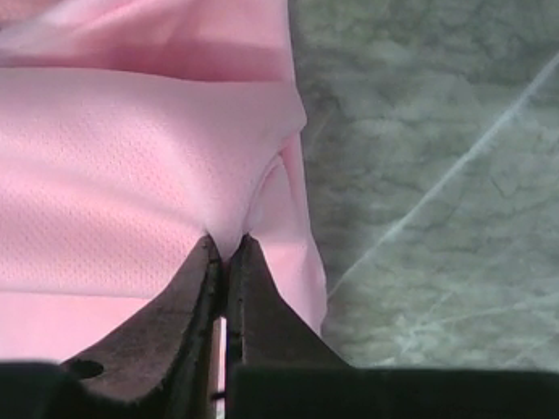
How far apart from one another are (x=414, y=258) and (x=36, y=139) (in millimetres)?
133

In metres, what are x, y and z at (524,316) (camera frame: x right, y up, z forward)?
(0.088, -0.038, 0.234)

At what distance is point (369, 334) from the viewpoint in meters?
0.249

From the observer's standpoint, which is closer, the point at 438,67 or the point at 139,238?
the point at 139,238

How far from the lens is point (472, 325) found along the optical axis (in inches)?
9.46

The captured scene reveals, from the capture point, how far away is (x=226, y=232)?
14.2 centimetres

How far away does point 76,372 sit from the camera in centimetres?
7.4

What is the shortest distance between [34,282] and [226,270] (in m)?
0.062

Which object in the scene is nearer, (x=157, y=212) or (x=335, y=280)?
(x=157, y=212)

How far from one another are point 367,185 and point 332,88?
1.44 inches

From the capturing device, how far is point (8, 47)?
0.179 meters

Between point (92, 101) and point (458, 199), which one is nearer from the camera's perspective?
point (92, 101)

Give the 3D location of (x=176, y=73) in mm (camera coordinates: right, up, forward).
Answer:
(-29, 39, 178)

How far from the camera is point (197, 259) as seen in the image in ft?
0.412

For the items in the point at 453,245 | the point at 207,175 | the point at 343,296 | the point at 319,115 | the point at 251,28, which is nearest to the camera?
the point at 207,175

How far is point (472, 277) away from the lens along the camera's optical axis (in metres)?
0.226

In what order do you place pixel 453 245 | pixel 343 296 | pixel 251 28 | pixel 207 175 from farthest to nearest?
pixel 343 296 → pixel 453 245 → pixel 251 28 → pixel 207 175

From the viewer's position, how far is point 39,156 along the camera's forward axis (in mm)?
149

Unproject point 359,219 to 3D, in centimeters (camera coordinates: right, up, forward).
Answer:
(2.7, -0.3, 21.6)

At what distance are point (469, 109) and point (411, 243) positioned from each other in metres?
0.053

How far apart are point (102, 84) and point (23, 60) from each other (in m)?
0.045

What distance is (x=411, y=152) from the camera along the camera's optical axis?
198 mm

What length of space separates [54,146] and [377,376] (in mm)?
130
